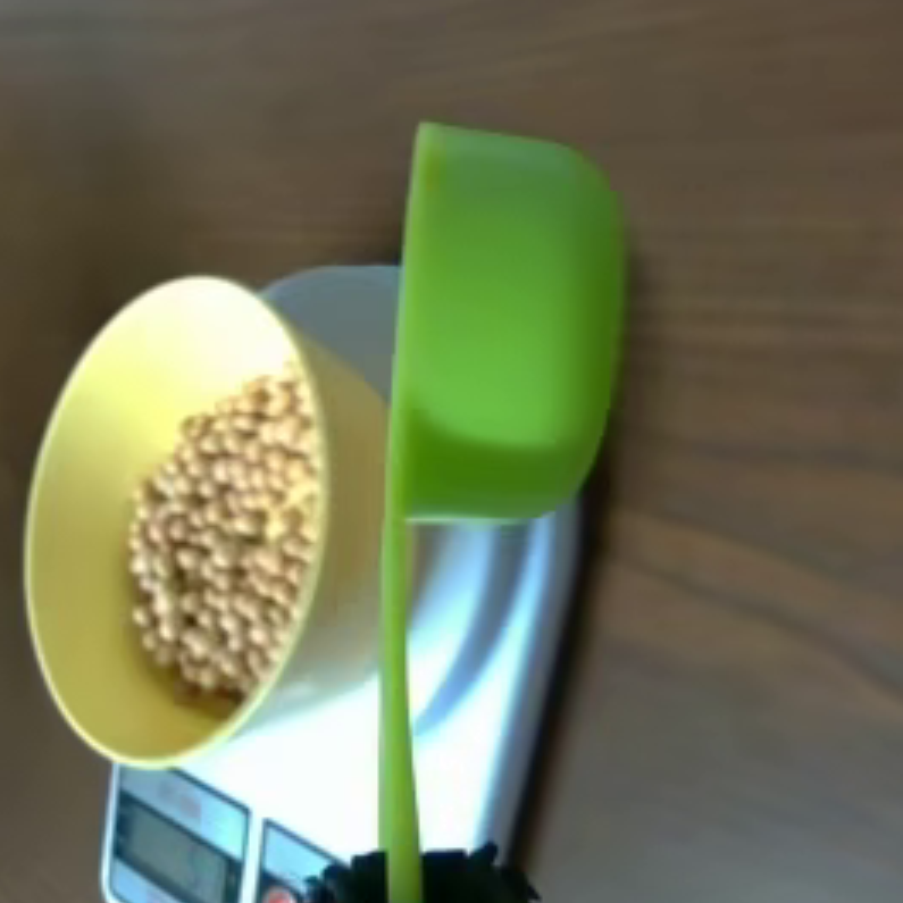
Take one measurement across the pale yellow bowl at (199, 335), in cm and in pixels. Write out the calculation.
True size ≈ 11.8 cm
Opposite edges: (193, 754), (214, 280)
Size in pixels = √((214 − 193)² + (754 − 280)²) = 474 px
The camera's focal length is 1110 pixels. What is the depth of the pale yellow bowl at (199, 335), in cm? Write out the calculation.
Depth = focal length × true size / size in pixels = 1110 × 11.8 / 474 = 27.6 cm
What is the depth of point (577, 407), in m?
0.13
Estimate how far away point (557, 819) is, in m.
0.28
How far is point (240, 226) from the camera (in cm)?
39.7
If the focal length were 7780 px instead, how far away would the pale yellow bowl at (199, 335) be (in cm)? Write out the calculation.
Depth = focal length × true size / size in pixels = 7780 × 11.8 / 474 = 193.7 cm
